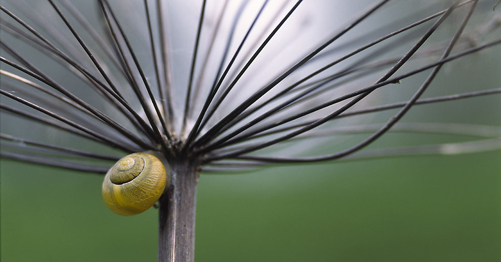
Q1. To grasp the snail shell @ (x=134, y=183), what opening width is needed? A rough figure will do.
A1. About 18 millimetres.

